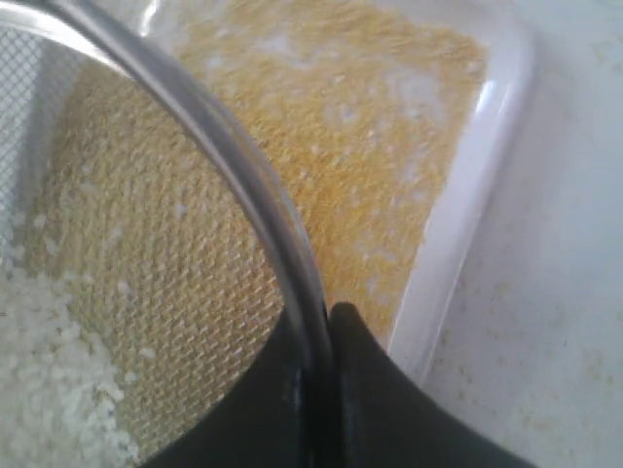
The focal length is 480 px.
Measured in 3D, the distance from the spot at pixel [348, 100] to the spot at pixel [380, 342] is 9.9 cm.
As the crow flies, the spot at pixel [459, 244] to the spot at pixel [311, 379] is 11.9 cm.
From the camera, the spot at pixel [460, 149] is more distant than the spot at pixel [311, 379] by 9.4 cm.
